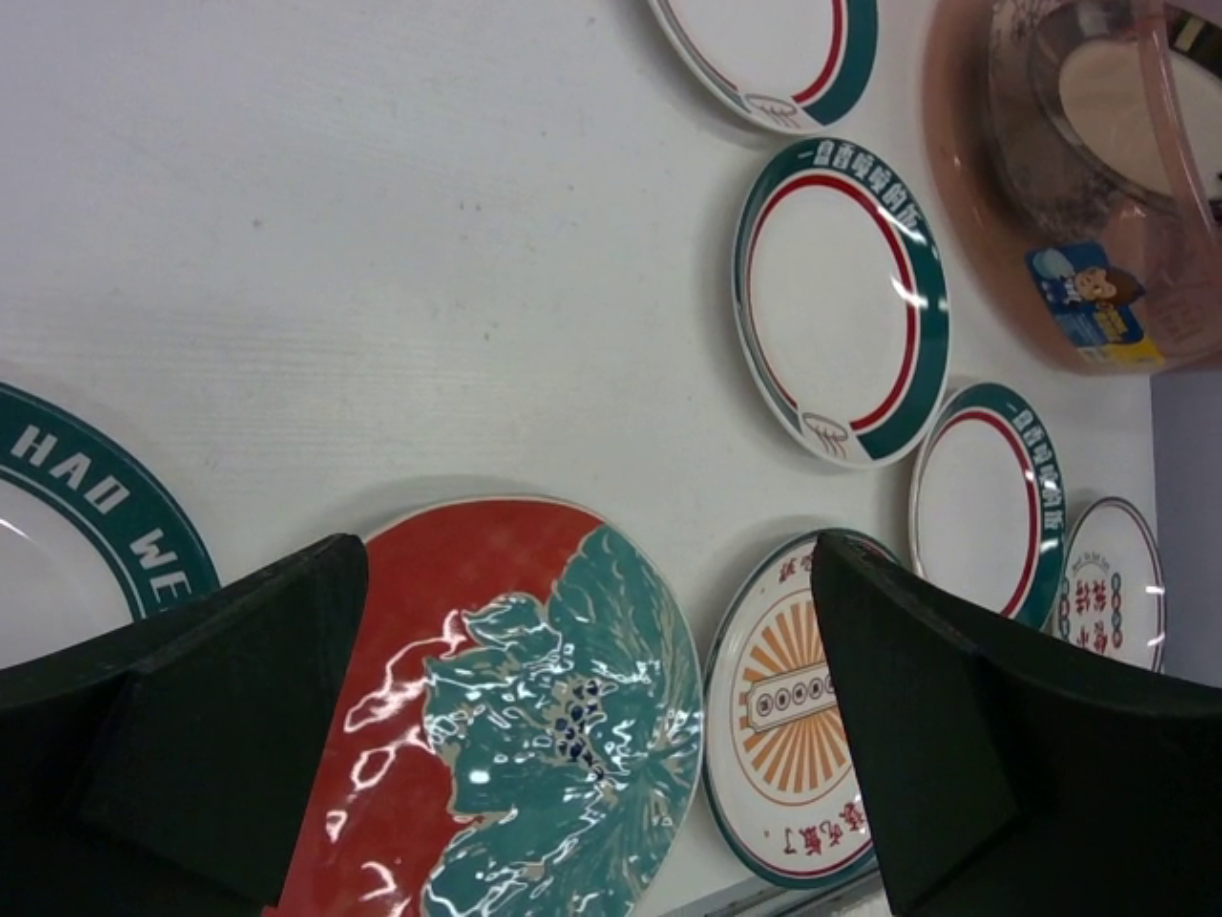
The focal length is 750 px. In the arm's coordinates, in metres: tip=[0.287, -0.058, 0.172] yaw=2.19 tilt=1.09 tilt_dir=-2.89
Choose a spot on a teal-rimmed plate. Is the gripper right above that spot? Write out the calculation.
Teal-rimmed plate: pixel (100, 549)
Going straight down, the gripper lands at: (352, 543)
Error right in the picture ≈ -0.084 m
Error up in the picture ≈ 0.000 m
Picture right, in the arm's axes = (cos(yaw), sin(yaw)) = (cos(2.19), sin(2.19)) = (-0.580, 0.814)
Picture up, in the arm's axes = (-sin(yaw), cos(yaw)) = (-0.814, -0.580)
Move = error right · picture right + error up · picture up = -0.084 · (-0.580, 0.814) + 0.000 · (-0.814, -0.580) = (0.049, -0.068) m
Goal = tip + move = (0.287, -0.058) + (0.049, -0.068) = (0.336, -0.126) m
Length of the move = √(0.049² + (-0.068)²) = 0.084 m
Lined up (within 0.02 m)? 0.084 ≥ 0.02, so no
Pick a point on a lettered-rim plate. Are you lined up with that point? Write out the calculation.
Lettered-rim plate: pixel (837, 167)
Going straight down, the gripper lands at: (352, 543)
Error right in the picture ≈ 0.275 m
Error up in the picture ≈ 0.224 m
Picture right, in the arm's axes = (cos(yaw), sin(yaw)) = (cos(2.19), sin(2.19)) = (-0.580, 0.814)
Picture up, in the arm's axes = (-sin(yaw), cos(yaw)) = (-0.814, -0.580)
Move = error right · picture right + error up · picture up = 0.275 · (-0.580, 0.814) + 0.224 · (-0.814, -0.580) = (-0.342, 0.094) m
Goal = tip + move = (0.287, -0.058) + (-0.342, 0.094) = (-0.055, 0.036) m
Length of the move = √((-0.342)² + 0.094²) = 0.355 m
Lined up (within 0.02 m)? 0.355 ≥ 0.02, so no
